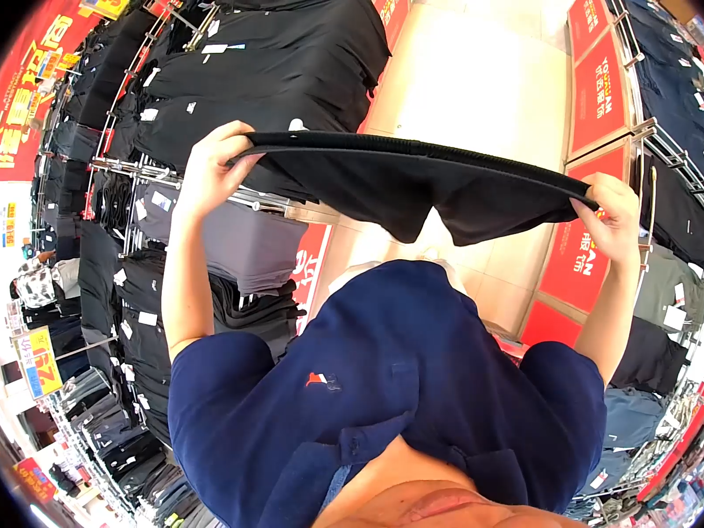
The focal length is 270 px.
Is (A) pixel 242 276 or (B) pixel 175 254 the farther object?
(A) pixel 242 276

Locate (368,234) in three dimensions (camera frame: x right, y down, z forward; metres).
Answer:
(0.096, -0.171, 1.545)

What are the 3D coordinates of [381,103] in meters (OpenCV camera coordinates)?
(0.152, -0.892, 1.311)

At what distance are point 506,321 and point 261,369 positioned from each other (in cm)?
135.9

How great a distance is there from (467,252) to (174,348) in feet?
4.277

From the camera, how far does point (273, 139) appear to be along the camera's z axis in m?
0.273

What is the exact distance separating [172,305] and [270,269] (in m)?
0.473

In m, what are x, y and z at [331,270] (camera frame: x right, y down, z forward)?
(-0.108, 0.035, 1.454)

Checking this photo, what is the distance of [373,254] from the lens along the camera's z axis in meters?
1.531

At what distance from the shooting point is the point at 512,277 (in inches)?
50.65

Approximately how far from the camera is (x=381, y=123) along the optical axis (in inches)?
53.99

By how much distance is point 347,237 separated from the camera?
152.2 centimetres

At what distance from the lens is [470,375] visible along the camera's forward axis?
250 mm

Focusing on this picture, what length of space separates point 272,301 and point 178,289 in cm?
57.8

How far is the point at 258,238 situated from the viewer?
682mm

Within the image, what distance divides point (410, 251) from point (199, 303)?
1.162 meters

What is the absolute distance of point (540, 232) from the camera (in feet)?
3.992

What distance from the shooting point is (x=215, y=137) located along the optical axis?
256mm

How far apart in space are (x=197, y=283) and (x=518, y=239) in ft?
4.703
